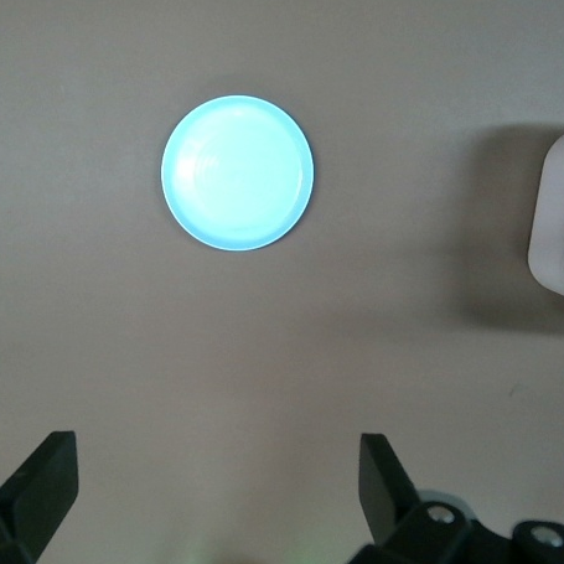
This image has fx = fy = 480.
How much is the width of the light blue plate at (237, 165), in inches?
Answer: Roughly 7.2 inches.
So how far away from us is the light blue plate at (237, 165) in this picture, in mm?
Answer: Roughly 594 millimetres.
